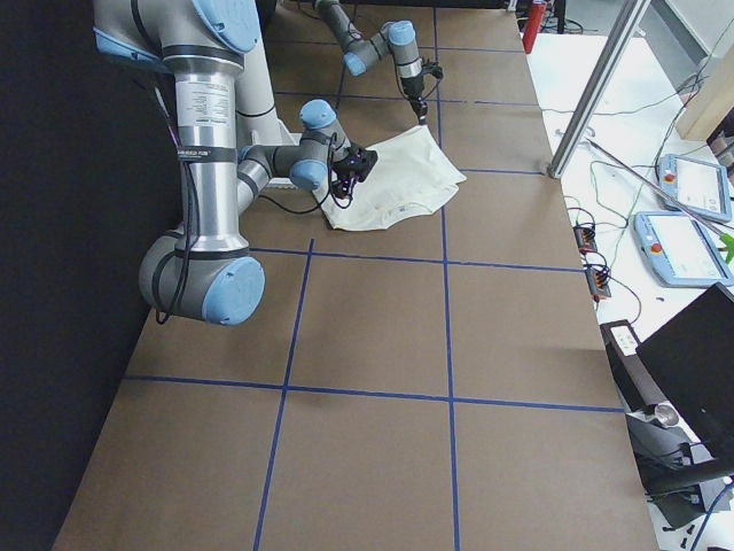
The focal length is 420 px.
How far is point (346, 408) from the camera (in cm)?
99.0
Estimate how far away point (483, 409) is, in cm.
98.9
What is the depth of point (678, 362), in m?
0.901
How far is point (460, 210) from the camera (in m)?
1.352
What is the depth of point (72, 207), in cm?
87.5
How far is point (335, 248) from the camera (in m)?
1.262
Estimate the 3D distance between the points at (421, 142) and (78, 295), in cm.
113.3
